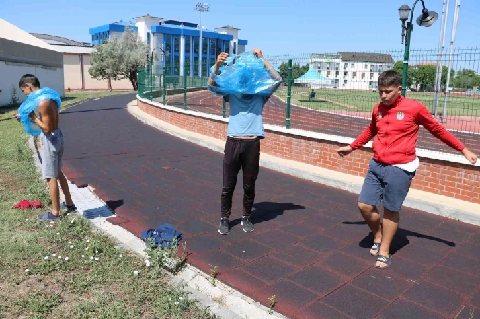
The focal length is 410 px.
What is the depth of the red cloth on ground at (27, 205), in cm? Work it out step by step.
Opposite edges: (12, 206), (42, 206)
Real size ≈ 37.3 cm
Size in pixels = 42 - 12 = 30 px
Depth = focal length × real size / size in pixels = 410 × 37.3 / 30 = 509.8 cm
